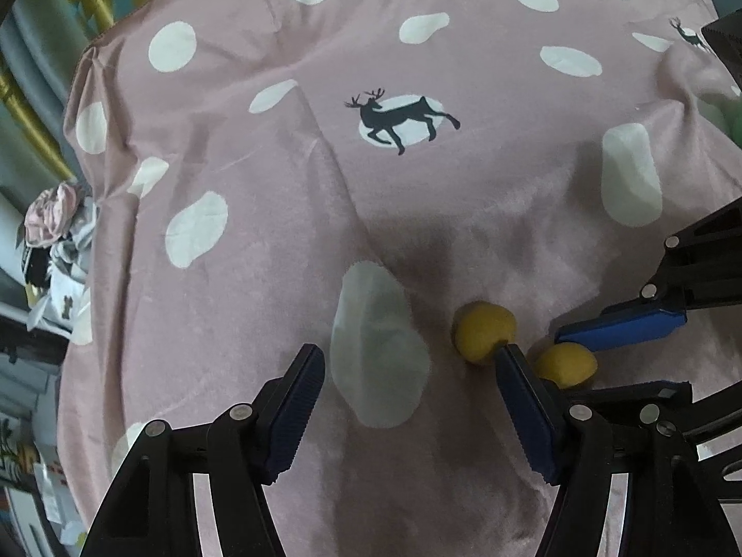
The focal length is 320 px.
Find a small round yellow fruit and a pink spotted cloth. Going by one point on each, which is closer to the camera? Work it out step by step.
Small round yellow fruit: at (486, 326), depth ~ 12.5 cm
Pink spotted cloth: at (549, 46), depth ~ 26.4 cm
Compare the depths: 12.5 < 26.4
Closer: small round yellow fruit
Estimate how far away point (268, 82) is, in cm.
31.8
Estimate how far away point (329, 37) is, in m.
0.320
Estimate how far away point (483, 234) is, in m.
0.147
